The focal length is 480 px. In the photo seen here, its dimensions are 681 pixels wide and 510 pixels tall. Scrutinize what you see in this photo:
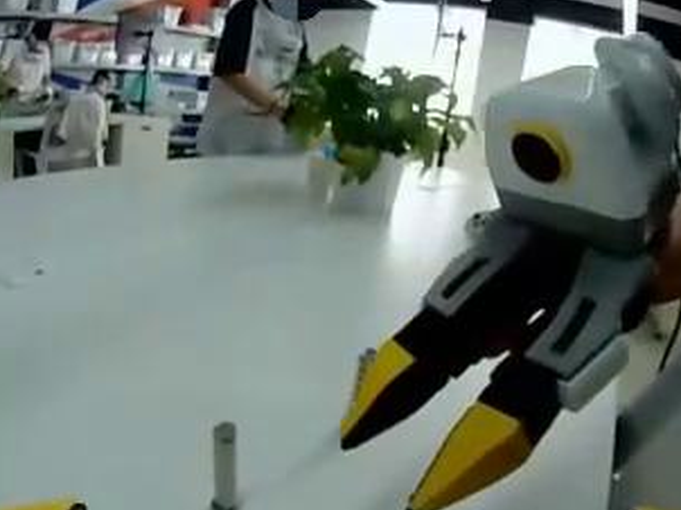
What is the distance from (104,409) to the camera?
0.936 ft

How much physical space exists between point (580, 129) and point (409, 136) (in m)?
0.793

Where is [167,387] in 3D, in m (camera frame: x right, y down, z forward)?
(-0.127, 0.094, 0.323)

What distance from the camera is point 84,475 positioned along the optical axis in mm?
224

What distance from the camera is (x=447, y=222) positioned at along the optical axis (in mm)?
1008

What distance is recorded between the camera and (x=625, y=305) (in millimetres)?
159

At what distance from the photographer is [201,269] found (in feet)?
1.814

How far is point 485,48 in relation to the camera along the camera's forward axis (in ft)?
16.992

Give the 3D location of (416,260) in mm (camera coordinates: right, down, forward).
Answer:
(112, 8, 708)

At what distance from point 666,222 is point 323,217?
2.382 feet

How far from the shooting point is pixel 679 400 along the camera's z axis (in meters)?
0.316

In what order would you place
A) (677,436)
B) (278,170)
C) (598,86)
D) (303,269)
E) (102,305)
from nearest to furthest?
(598,86) → (677,436) → (102,305) → (303,269) → (278,170)

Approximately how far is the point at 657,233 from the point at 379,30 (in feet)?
20.809

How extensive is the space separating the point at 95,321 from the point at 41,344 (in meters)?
0.061

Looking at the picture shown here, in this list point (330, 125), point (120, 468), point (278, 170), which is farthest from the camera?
point (278, 170)

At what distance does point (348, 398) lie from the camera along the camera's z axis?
34.5 centimetres

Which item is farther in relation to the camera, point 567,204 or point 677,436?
point 677,436

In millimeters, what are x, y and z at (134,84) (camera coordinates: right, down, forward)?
(-1868, -1561, 3856)

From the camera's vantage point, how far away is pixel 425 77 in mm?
907

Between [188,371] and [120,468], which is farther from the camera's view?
[188,371]

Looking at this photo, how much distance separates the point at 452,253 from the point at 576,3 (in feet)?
17.078

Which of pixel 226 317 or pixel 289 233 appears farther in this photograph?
pixel 289 233

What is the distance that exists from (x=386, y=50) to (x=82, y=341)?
19.957ft
